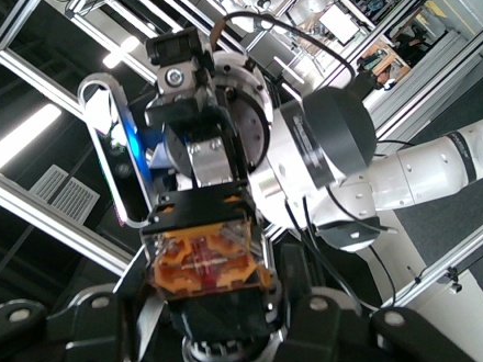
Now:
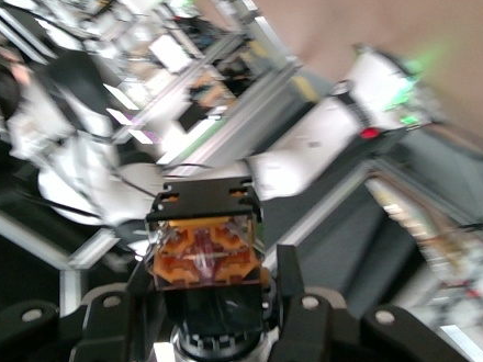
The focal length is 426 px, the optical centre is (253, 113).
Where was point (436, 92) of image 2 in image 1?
out of view
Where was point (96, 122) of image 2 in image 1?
moved
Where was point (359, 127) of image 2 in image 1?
out of view
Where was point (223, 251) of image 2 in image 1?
moved
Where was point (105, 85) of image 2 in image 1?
moved
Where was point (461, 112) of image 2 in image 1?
out of view
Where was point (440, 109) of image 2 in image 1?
out of view
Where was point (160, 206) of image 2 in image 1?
on the gripper
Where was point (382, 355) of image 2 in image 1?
on the gripper
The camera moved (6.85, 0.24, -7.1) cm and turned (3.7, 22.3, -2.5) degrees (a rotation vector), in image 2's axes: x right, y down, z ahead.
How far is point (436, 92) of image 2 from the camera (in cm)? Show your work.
Match in image 1: out of view, so can't triangulate
Depth by eye ≈ 87.8 cm
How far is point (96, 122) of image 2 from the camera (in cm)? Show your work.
Match in image 1: it moved, so can't triangulate
Depth by eye ≈ 40.6 cm
